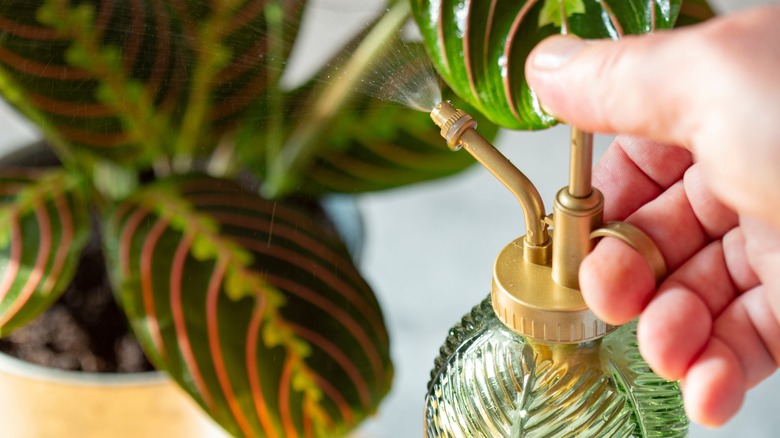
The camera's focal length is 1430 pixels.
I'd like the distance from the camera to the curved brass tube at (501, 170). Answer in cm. 43.5 cm
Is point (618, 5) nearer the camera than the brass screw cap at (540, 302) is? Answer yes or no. No
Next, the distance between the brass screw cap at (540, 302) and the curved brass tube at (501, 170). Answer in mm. 43 mm
